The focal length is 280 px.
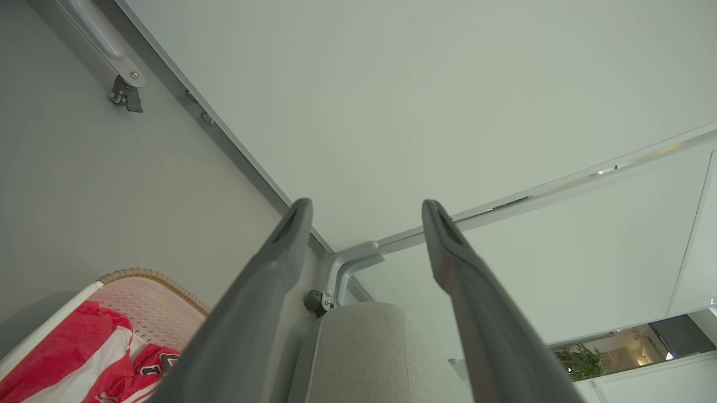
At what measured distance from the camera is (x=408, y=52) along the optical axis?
58.2 centimetres

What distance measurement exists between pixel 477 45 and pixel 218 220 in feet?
2.32

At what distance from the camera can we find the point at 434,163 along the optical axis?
74.6 centimetres

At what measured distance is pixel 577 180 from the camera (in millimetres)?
765

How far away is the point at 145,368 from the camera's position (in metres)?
0.38

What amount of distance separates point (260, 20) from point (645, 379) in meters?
4.58

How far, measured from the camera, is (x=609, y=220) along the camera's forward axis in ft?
2.74

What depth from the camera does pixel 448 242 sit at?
3.30 inches

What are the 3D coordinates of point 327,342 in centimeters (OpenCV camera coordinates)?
(-7.3, 35.5, 64.8)

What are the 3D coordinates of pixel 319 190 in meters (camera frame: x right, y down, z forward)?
(-0.115, -0.010, 0.813)

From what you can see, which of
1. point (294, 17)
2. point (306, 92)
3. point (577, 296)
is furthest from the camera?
point (577, 296)

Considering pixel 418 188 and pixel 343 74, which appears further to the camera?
pixel 418 188

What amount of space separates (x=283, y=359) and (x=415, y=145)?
2.110 feet

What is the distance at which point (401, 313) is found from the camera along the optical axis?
0.67 meters

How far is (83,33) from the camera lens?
0.45 metres

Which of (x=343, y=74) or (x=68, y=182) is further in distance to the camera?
(x=343, y=74)

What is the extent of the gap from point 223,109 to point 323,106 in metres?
0.25
